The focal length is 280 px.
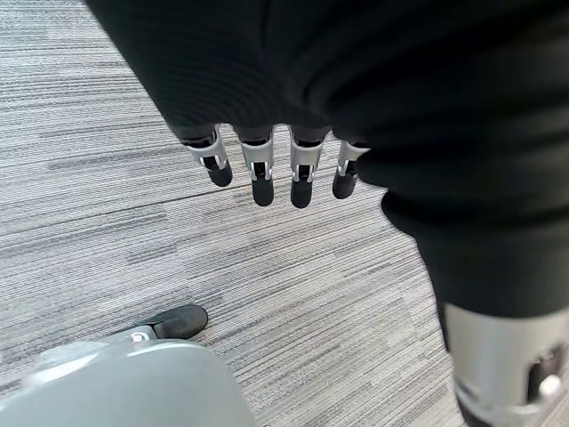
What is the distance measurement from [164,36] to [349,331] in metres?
0.666

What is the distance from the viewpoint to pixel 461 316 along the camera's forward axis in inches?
2.89

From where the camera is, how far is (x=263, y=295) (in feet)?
1.889

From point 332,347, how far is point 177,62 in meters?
0.647

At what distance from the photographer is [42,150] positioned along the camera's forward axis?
510 mm

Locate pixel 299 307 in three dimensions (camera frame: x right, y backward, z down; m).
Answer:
(0.018, -0.607, 0.169)

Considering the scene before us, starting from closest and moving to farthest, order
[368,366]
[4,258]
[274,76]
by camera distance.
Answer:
[274,76] < [4,258] < [368,366]

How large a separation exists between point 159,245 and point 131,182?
0.136m

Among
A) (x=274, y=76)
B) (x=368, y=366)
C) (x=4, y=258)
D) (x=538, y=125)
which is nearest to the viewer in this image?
(x=538, y=125)

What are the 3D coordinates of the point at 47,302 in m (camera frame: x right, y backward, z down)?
(-0.416, -0.476, 0.123)

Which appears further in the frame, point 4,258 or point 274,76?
point 4,258

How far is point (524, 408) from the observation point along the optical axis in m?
0.073

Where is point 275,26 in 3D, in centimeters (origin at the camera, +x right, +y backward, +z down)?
(-0.3, -5.4, -4.0)

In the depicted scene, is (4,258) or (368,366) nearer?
(4,258)

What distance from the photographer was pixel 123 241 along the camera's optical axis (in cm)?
53.2

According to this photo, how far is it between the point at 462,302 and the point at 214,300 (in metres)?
0.530

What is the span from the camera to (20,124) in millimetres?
505

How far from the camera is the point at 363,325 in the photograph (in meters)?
0.660

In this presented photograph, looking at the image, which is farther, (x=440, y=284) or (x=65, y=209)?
(x=65, y=209)

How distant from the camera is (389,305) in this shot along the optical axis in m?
0.696

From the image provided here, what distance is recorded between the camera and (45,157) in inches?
20.12

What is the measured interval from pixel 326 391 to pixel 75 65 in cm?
85.3

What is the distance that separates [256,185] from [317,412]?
0.602m
